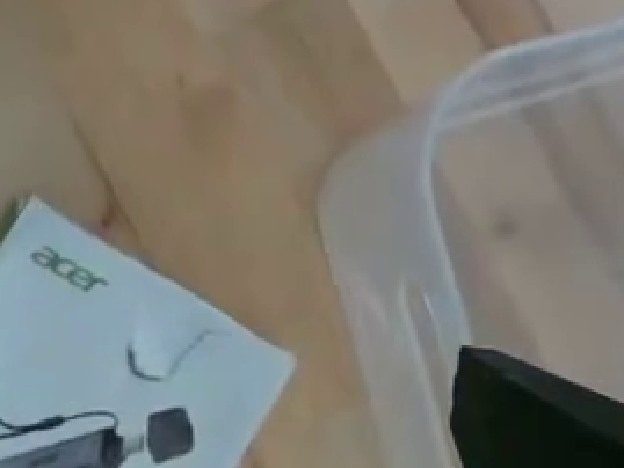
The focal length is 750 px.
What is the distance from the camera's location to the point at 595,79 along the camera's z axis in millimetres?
257

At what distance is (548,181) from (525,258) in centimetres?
2.5

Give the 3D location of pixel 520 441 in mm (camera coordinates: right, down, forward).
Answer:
(24, 25, 97)

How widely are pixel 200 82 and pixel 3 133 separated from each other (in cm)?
5.7

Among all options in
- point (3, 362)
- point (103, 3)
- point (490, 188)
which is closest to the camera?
point (3, 362)

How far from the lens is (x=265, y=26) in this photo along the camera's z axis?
0.222 m

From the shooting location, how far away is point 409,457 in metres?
0.234

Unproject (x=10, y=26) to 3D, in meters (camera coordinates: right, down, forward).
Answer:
(-0.082, -0.057, 0.197)

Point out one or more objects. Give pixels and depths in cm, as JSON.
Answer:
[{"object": "white card", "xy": [63, 459], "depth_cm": 18.5}]

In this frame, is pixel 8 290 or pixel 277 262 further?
pixel 277 262

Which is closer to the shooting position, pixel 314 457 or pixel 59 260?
pixel 59 260

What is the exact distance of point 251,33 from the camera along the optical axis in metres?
0.220

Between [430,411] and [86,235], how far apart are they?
0.116m

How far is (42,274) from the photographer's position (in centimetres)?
18.4

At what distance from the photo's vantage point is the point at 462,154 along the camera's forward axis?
0.241 metres

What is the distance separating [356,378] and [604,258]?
8.9 centimetres

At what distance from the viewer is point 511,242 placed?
24.6 centimetres

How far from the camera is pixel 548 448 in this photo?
9.1cm
